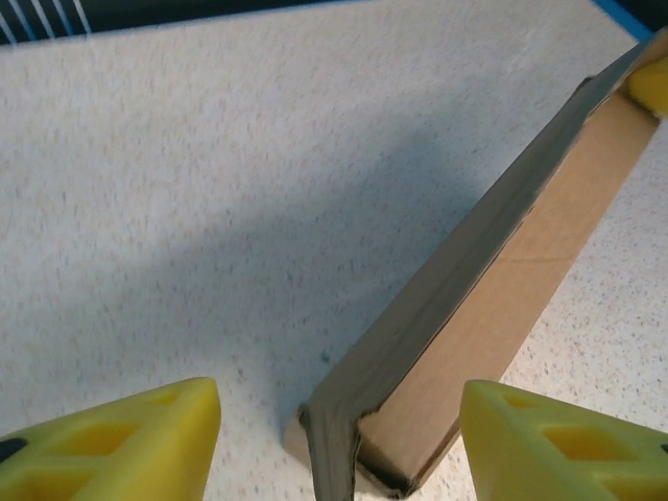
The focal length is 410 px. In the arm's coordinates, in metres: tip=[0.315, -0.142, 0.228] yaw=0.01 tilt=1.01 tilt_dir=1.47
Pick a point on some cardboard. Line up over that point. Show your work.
Cardboard: at (379, 423)
Where the gripper would land: (315, 425)
Error right in the picture ≈ 0.023 m
Error up in the picture ≈ 0.002 m
Picture right, in the arm's axes = (cos(yaw), sin(yaw)) = (cos(0.01), sin(0.01)) = (1.000, 0.010)
Picture up, in the arm's axes = (-sin(yaw), cos(yaw)) = (-0.010, 1.000)
Move = error right × picture right + error up × picture up = 0.023 × (1.000, 0.010) + 0.002 × (-0.010, 1.000) = (0.023, 0.002) m
Target = tip + move = (0.315, -0.142) + (0.023, 0.002) = (0.338, -0.140) m
Length of the move = √(0.023² + 0.002²) = 0.023 m
Lined up already (within 0.02 m)? 0.023 ≥ 0.02, so no
